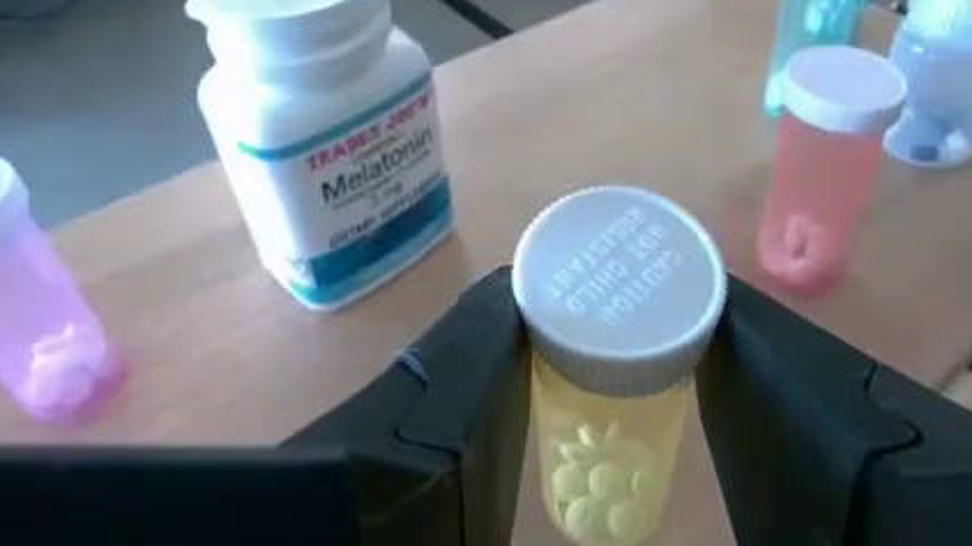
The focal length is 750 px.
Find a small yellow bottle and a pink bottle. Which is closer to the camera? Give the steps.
Small yellow bottle: at (620, 268), depth ~ 9.6 cm
Pink bottle: at (839, 79), depth ~ 16.4 cm
Comparison: 9.6 < 16.4
Closer to the camera: small yellow bottle
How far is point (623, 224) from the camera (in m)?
0.10
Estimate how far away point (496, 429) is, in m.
0.07
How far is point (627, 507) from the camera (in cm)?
12.0
